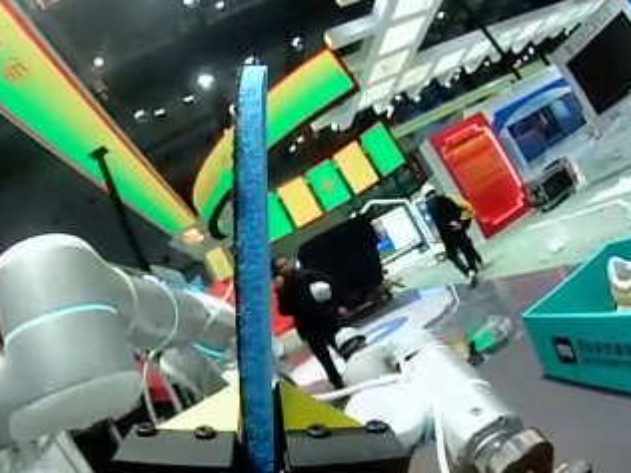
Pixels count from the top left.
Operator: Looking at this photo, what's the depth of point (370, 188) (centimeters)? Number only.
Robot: 849.1
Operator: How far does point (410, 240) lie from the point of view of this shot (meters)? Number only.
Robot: 8.137
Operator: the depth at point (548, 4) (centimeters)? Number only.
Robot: 832.3
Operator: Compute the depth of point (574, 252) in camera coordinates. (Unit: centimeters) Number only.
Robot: 391.0
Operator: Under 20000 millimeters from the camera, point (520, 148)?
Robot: Yep
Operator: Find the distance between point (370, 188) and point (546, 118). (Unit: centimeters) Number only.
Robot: 405.1
